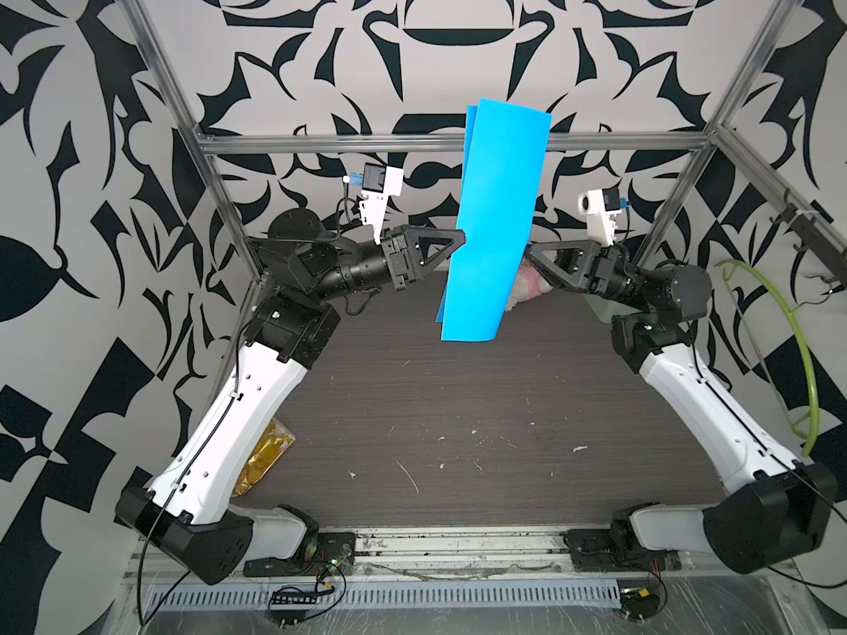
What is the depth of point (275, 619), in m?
0.690
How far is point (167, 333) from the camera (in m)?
0.866
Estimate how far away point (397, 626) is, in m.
0.689
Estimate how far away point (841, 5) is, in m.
0.667
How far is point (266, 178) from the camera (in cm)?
101.8
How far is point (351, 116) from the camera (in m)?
0.907
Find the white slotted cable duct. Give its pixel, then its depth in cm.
(173, 600), 70.7 cm
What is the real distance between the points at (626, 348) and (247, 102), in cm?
90.1
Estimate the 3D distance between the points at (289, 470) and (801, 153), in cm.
116.1
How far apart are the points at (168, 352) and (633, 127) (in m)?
1.164
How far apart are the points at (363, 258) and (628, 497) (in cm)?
74.0
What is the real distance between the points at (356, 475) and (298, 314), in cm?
52.4
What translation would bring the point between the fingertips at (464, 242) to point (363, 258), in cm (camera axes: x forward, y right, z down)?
-3.1, -12.3, 2.4
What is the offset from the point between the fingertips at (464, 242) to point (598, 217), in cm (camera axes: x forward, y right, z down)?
3.0, 18.2, -3.8
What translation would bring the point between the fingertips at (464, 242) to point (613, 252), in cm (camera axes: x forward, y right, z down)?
0.0, 18.9, 1.2
